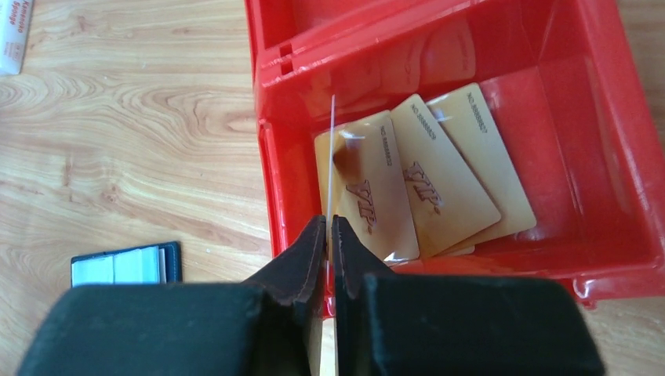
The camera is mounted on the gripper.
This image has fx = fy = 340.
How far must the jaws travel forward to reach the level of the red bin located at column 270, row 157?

roughly 6.0 centimeters

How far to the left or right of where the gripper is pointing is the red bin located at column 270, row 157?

left: 2.9 centimeters

